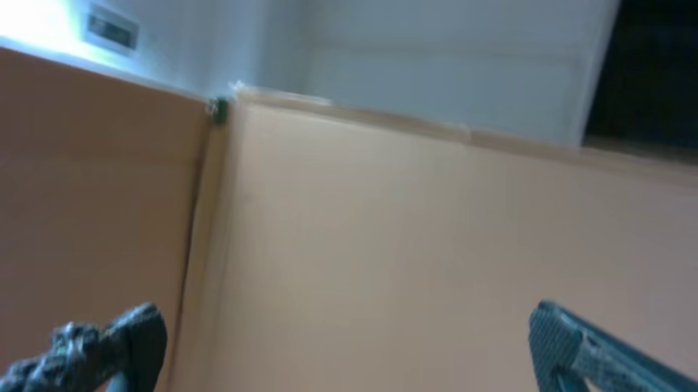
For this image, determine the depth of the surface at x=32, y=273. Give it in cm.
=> 49.5 centimetres.
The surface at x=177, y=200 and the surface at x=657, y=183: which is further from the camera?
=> The surface at x=177, y=200.
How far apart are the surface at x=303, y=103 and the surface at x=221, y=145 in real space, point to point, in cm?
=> 20.1 centimetres.
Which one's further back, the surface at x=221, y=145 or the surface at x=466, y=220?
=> The surface at x=221, y=145.
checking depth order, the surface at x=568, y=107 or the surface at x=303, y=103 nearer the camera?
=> The surface at x=303, y=103.
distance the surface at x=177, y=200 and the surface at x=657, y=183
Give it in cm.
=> 85.7 centimetres.
